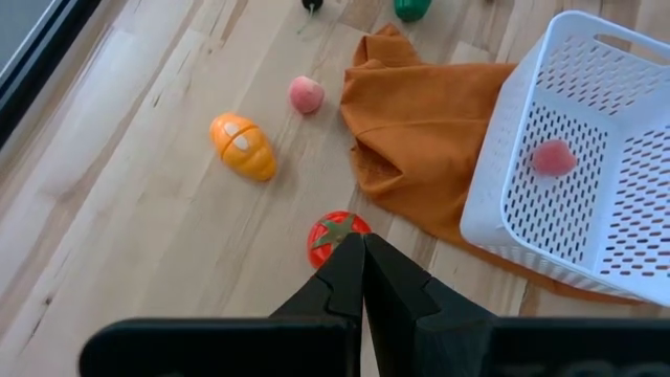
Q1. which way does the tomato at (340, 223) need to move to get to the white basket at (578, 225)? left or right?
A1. Right

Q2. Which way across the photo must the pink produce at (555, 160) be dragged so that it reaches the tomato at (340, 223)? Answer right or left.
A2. Left

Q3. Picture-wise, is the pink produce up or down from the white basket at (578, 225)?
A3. Up

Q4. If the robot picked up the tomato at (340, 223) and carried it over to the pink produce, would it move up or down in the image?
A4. Up

